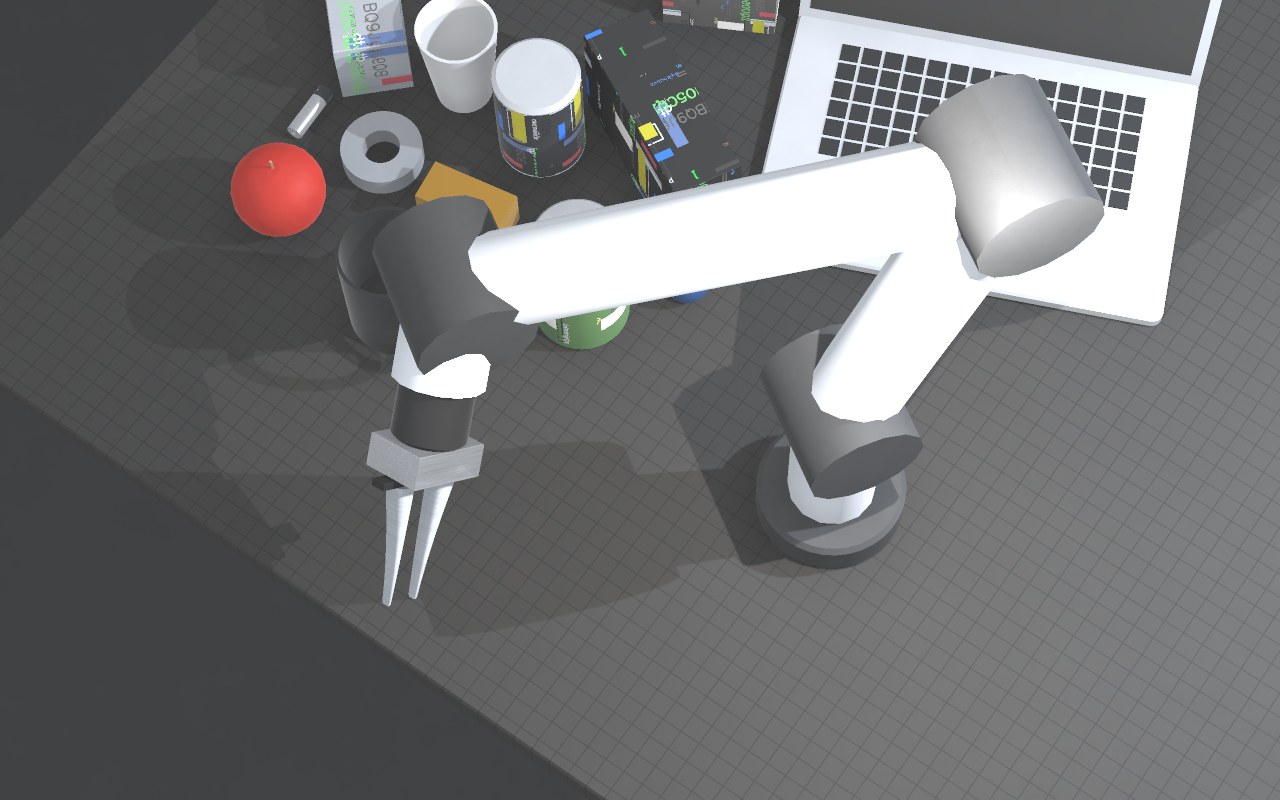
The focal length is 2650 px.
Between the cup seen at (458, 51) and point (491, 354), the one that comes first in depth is point (491, 354).
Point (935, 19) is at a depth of 7.5 ft.
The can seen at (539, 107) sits 7.1 ft from the camera.
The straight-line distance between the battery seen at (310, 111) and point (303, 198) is 0.4 ft.
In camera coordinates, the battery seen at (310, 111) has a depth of 7.4 ft.
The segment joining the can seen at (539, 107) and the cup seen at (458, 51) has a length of 0.5 ft.
